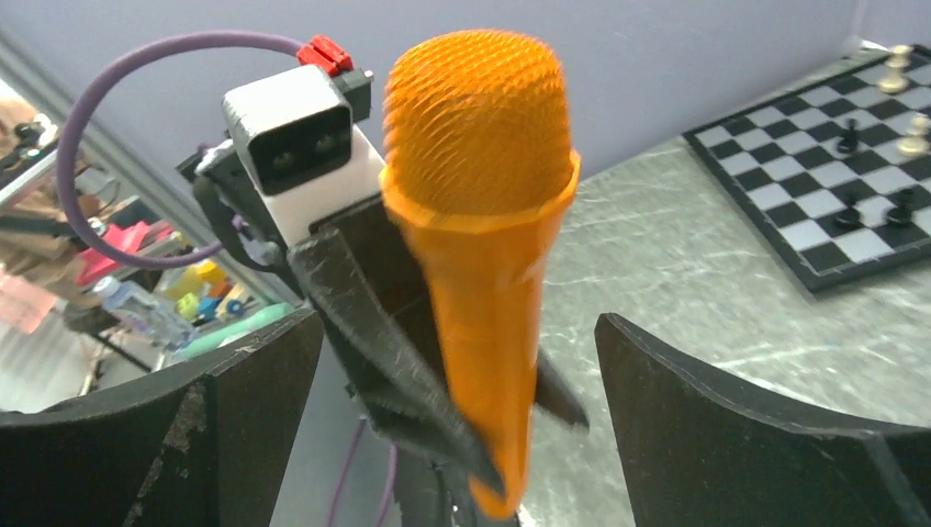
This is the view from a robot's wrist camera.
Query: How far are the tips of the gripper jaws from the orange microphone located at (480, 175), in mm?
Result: Around 60 mm to the orange microphone located at (480, 175).
